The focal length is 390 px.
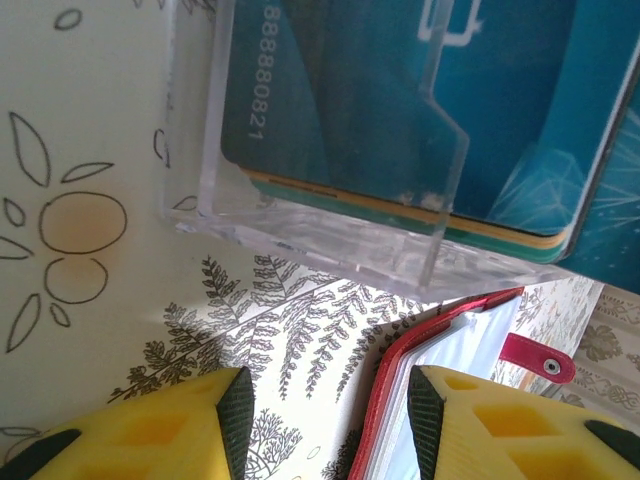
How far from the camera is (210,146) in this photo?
0.075 m

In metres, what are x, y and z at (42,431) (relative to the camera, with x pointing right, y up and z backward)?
(-0.051, -0.034, -0.070)

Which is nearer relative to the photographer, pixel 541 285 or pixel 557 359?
pixel 557 359

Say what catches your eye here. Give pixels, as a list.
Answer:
- box wall (320,235)
- teal card (400,100)

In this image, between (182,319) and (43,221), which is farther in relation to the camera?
(182,319)

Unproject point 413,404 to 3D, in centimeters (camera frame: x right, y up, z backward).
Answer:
(2.1, -3.8, -8.9)

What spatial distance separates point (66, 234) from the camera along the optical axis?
0.204ft

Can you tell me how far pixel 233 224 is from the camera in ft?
0.271

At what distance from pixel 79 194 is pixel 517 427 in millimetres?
84

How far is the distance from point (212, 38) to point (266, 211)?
35 mm

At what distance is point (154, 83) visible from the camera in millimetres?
64

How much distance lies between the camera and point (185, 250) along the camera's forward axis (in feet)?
0.257

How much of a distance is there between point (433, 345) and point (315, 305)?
0.069 meters

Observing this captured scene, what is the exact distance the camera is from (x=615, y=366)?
669mm

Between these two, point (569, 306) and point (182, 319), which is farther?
point (569, 306)

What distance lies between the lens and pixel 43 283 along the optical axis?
62mm

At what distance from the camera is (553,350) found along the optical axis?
0.817ft
